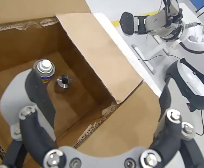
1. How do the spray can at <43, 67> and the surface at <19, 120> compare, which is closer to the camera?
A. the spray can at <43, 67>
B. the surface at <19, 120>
B
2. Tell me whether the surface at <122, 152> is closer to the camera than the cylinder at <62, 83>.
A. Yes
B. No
A
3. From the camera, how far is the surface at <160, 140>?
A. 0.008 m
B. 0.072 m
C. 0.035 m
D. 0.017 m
B
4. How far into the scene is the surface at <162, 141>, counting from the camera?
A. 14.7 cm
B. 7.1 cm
B
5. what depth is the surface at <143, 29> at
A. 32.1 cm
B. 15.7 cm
A
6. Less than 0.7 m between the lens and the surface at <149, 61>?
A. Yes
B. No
B
